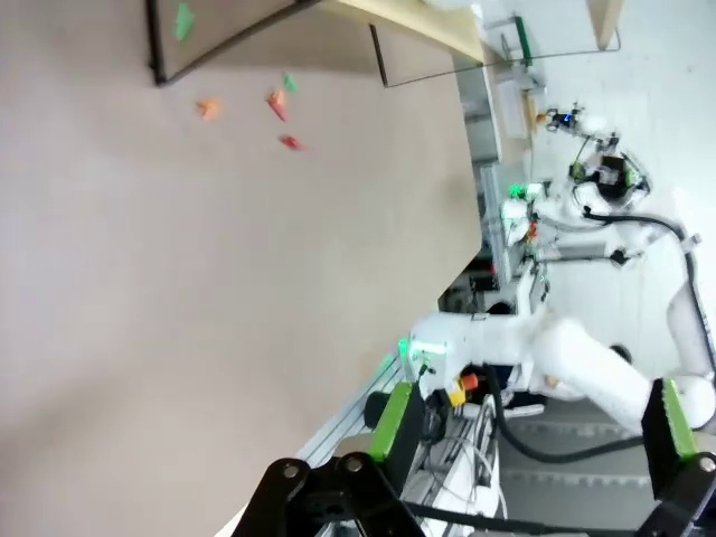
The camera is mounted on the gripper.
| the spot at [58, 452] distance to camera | 22.1 centimeters. |
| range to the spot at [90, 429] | 26.0 centimeters. |
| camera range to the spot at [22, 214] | 21.0 centimeters. |
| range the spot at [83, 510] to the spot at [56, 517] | 3.0 centimeters. |
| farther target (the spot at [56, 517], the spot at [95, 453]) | The spot at [95, 453]. |
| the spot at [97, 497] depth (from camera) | 24.8 centimeters. |
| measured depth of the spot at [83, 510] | 22.9 centimeters. |
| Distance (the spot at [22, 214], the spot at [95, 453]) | 19.5 centimeters. |
